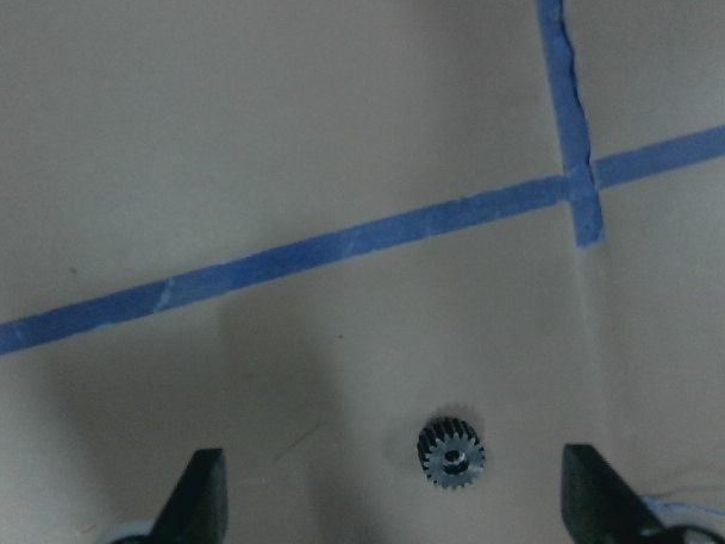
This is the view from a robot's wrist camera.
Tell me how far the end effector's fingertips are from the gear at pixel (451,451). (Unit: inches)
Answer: ~1.5 inches
